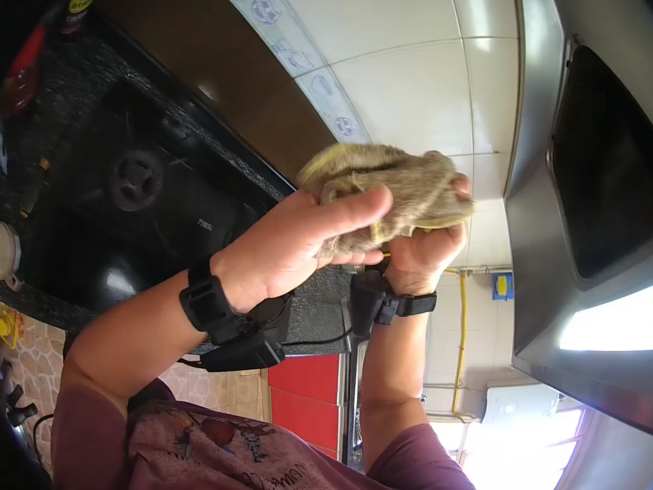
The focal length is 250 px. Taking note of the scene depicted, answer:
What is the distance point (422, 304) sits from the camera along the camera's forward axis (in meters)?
0.250

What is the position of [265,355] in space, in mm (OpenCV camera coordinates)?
(-47, 83, 173)

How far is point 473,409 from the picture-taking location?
4.115 ft

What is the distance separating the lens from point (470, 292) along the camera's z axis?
4.908 feet

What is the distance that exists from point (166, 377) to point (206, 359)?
1.267m

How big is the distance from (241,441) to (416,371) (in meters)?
0.228

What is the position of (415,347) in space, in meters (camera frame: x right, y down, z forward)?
(0.105, 0.124, 0.271)

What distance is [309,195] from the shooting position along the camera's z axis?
18.1 centimetres

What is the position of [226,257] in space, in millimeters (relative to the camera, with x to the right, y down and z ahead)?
(-71, 9, 168)

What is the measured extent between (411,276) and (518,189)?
549 mm

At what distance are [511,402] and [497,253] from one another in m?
0.969

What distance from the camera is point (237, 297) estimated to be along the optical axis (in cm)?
17.3

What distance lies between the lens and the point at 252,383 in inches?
61.24

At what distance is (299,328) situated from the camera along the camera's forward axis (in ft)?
2.938

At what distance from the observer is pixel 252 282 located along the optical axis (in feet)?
0.560

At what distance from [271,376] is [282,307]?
1142 millimetres

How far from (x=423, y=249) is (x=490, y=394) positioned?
5.374 feet

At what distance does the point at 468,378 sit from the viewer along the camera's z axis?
1.349 meters
